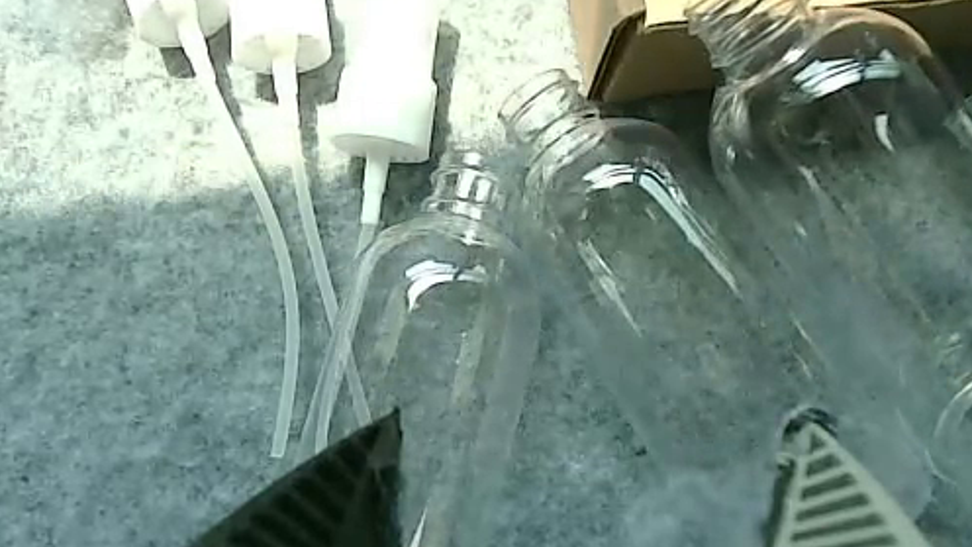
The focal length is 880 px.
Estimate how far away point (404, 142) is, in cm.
19.7
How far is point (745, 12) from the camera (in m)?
0.161
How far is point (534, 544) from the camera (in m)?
0.198
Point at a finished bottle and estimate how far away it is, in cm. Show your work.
Pixel: (700, 353)
Edge pixels: (600, 373), (754, 276)
Apparent size = √((754 - 600)² + (373 - 276)²) = 182 px
Real size ≈ 3.9 cm
Distance from the camera = focal length × real size / apparent size = 880 × 3.9 / 182 = 18.9 cm
